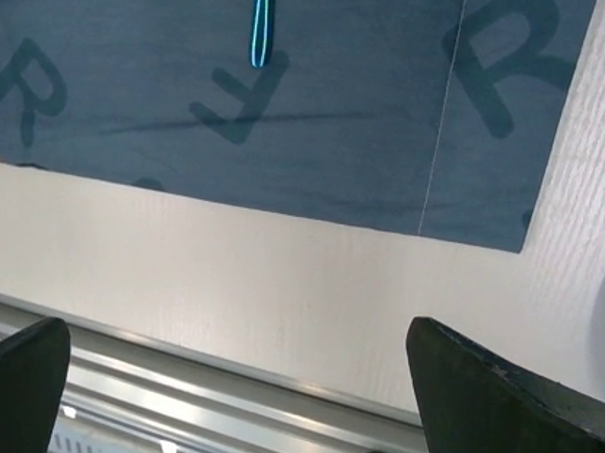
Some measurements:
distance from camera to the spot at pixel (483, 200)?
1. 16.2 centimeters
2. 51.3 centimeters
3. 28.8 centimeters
3
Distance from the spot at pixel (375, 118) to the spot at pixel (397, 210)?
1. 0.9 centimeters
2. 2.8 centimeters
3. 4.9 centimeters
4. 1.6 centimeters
3
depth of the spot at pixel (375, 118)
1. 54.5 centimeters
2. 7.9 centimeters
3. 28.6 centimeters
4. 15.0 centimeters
3
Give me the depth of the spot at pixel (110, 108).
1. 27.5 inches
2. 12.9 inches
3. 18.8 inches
2
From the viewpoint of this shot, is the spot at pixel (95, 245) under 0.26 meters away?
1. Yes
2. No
2
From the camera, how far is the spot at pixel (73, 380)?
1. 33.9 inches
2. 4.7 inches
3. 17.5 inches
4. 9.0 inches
3
